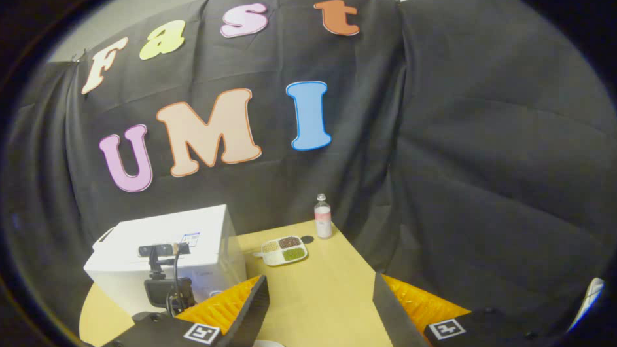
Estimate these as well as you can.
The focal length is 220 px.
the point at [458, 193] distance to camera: 58.1 cm
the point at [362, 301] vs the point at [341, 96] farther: the point at [341, 96]
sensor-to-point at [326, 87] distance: 72.0 cm
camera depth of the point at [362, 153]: 83.7 cm
